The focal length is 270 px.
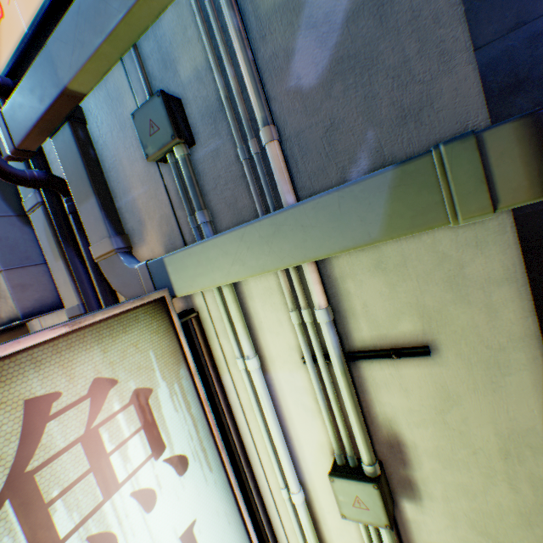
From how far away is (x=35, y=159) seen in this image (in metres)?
2.30

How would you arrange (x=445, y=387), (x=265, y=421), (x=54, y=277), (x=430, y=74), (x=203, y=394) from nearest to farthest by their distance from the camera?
(x=430, y=74)
(x=445, y=387)
(x=203, y=394)
(x=265, y=421)
(x=54, y=277)

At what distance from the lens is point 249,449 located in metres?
2.17

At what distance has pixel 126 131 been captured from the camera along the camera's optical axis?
202 centimetres

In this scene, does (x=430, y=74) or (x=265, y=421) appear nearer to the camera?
(x=430, y=74)

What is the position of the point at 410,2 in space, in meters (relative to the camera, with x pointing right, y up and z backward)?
(0.58, 1.12, -1.13)

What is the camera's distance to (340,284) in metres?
1.53

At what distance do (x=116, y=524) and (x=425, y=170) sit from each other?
205cm

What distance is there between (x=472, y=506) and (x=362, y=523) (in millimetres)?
670

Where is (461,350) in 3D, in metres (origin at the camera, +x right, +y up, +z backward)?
(0.93, -0.39, -1.33)

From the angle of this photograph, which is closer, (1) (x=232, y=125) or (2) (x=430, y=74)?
(2) (x=430, y=74)

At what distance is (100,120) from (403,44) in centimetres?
214

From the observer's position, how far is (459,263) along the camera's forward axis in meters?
1.25

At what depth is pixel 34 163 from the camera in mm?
2301

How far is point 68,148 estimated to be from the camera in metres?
2.03

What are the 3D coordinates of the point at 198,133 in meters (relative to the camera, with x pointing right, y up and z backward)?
(-0.46, 0.88, -1.74)

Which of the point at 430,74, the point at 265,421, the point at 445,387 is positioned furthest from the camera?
the point at 265,421

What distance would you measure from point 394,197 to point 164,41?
5.70 ft

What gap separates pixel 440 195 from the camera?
105 centimetres

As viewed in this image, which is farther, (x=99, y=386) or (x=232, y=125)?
(x=232, y=125)

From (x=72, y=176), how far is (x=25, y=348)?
1.50 metres

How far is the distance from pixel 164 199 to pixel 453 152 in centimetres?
177

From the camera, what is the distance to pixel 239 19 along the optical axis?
137 centimetres
